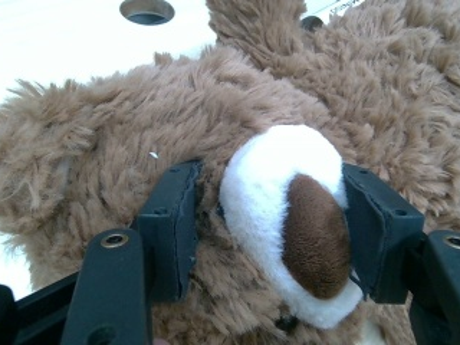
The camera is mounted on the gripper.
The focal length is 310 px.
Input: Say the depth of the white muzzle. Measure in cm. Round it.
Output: 9 cm.
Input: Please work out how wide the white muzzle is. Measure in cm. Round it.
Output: 3 cm.
